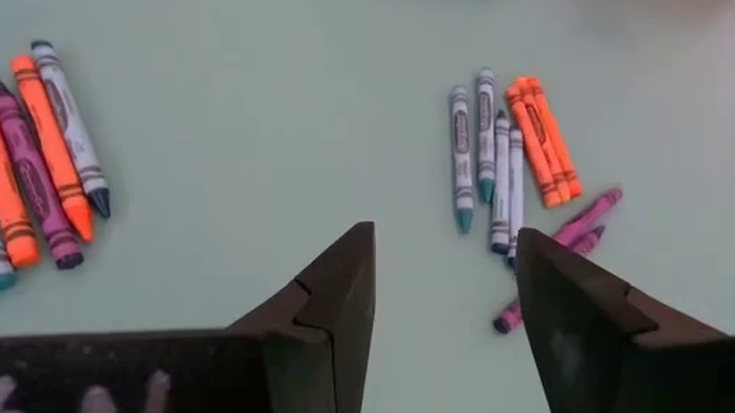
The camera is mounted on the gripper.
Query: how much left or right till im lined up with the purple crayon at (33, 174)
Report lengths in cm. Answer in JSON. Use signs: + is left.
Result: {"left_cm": 16.1}
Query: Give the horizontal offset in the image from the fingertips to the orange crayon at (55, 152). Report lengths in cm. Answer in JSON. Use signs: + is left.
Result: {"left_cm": 15.7}
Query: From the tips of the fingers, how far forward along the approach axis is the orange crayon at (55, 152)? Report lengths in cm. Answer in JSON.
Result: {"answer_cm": 8.1}
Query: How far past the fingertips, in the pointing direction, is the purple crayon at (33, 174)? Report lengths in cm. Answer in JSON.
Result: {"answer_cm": 7.2}
